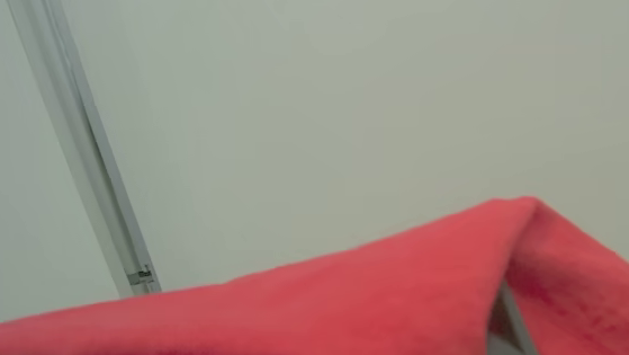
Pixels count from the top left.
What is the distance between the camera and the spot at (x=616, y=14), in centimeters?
68.4 centimeters.
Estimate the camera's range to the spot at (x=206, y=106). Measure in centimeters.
97.2 centimeters.
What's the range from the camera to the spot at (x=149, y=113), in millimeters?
1021 millimeters.
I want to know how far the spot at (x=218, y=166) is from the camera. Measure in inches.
38.7 inches.
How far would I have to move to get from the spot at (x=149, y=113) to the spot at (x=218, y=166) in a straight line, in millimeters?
153 millimeters.
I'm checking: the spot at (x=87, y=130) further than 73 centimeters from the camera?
Yes.
